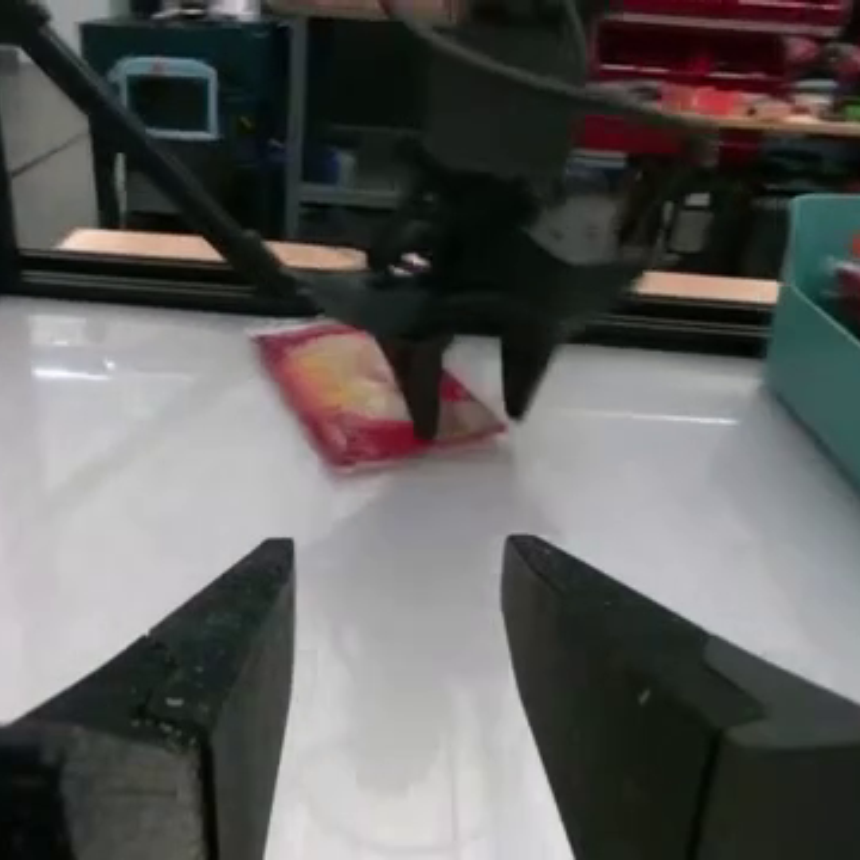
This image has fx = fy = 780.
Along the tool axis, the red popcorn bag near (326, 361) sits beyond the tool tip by 38.3cm.
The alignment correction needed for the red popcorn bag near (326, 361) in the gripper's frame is 0.8cm left and 7.5cm down.
